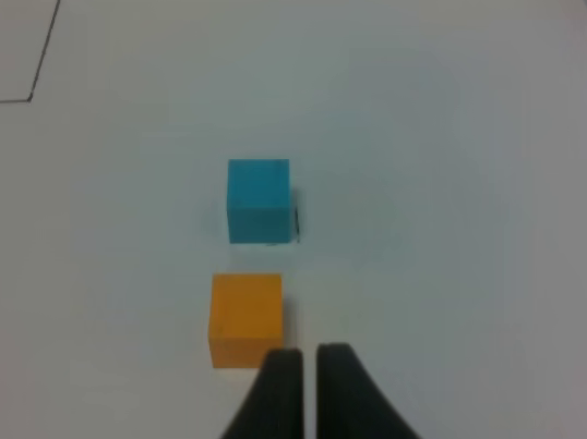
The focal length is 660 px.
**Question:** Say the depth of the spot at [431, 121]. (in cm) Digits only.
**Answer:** 52.0

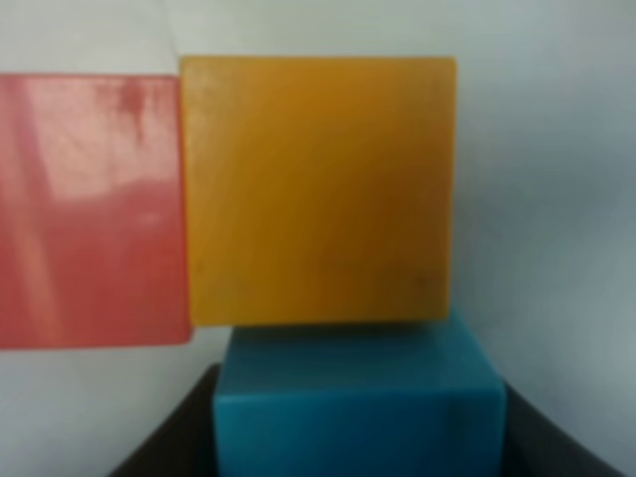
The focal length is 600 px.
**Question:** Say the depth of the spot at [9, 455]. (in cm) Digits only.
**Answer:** 12.8

